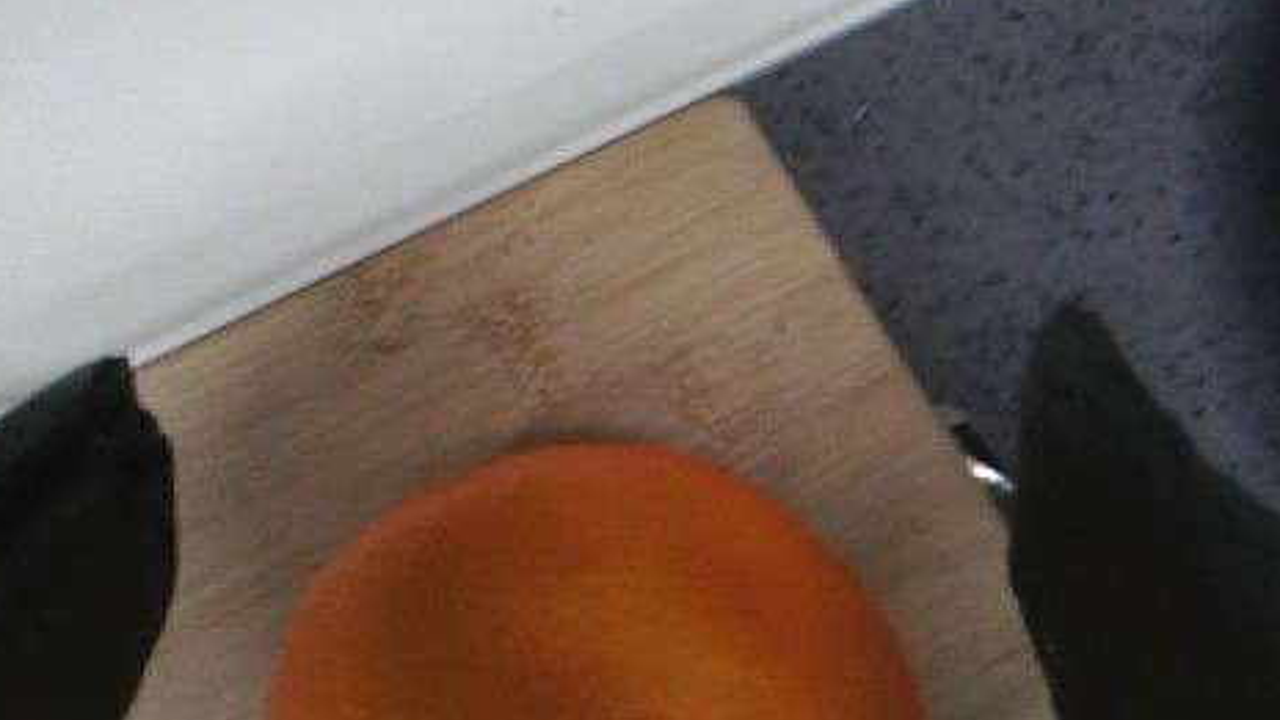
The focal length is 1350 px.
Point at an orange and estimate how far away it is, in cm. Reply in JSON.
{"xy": [588, 668], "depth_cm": 13.9}
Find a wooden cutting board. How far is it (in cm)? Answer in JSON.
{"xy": [657, 291], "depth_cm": 20.6}
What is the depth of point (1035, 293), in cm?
22.5
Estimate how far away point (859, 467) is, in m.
0.199
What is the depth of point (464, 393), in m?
0.199
